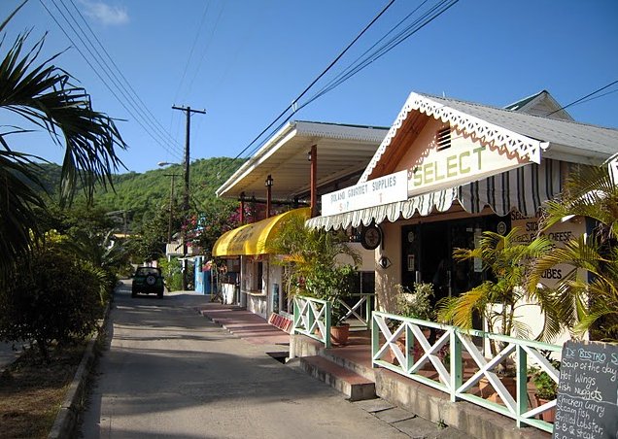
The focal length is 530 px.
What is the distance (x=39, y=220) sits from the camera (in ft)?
21.0

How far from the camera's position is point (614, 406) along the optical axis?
389cm

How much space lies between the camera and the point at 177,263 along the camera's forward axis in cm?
4294

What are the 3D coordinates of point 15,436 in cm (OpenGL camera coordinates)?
(-287, -212, -521)

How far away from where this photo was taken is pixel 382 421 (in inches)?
253

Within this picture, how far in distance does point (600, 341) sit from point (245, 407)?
173 inches

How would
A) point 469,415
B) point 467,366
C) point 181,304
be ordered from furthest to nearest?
point 181,304 → point 467,366 → point 469,415

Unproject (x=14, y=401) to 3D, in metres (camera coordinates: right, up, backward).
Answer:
(-3.64, -2.25, -6.60)

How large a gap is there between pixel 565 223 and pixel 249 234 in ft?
34.8

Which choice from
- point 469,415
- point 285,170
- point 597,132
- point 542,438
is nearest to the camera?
point 542,438

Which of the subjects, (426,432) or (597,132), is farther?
(597,132)

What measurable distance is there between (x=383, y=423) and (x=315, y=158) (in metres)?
7.67

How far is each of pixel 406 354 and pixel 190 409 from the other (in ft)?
9.41

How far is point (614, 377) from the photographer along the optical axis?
3939 mm

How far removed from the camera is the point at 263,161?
15359mm

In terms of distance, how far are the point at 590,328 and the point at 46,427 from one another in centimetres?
533

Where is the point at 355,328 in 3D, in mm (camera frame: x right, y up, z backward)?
(1055, -2499, -12211)

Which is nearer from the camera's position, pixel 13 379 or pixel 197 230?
pixel 13 379

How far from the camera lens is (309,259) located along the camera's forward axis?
11.1 m

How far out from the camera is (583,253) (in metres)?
4.70

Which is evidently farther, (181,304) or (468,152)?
(181,304)

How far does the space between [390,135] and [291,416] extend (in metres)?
5.64

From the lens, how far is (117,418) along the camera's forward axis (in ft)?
21.3
